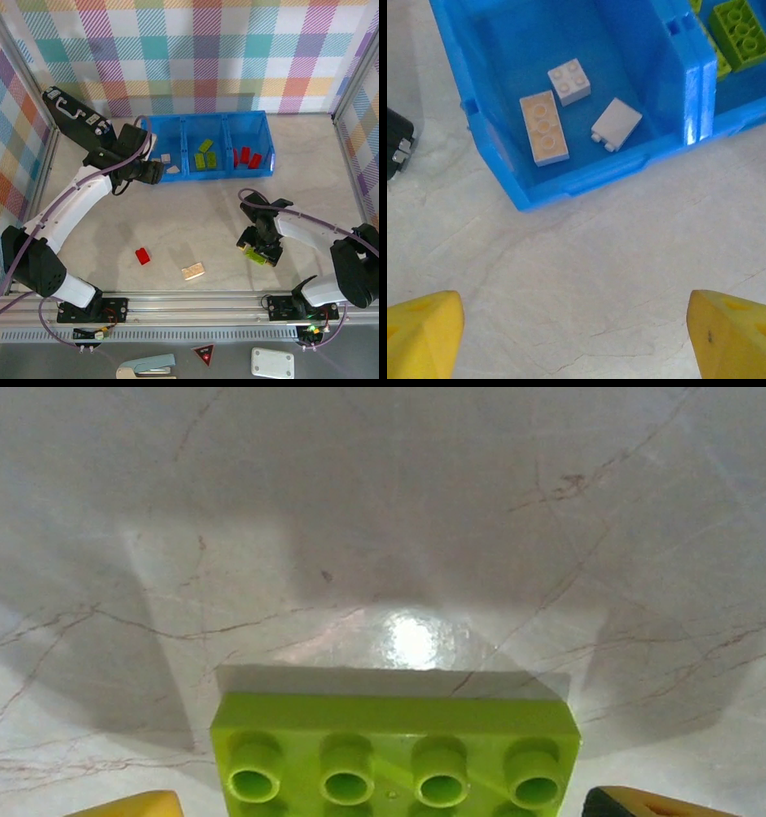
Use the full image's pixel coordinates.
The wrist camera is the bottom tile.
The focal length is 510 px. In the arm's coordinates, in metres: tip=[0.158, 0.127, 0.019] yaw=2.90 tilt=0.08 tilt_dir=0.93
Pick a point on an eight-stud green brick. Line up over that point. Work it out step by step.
Eight-stud green brick: pixel (397, 785)
Where the gripper would land: (383, 810)
Gap right in the image ≈ 0.003 m
Gap up in the image ≈ 0.006 m
Image right, in the arm's axes = (cos(yaw), sin(yaw)) = (cos(2.90), sin(2.90)) = (-0.971, 0.239)
Image up, in the arm's axes = (-sin(yaw), cos(yaw)) = (-0.239, -0.971)
Move = gap right × image right + gap up × image up = 0.003 × (-0.971, 0.239) + 0.006 × (-0.239, -0.971) = (-0.004, -0.005) m
New position = tip + move = (0.158, 0.127) + (-0.004, -0.005) = (0.154, 0.122) m
Distance to move = √((-0.004)² + (-0.005)²) = 0.006 m
Lined up before the move (within 0.02 m)? 0.006 < 0.02, so yes
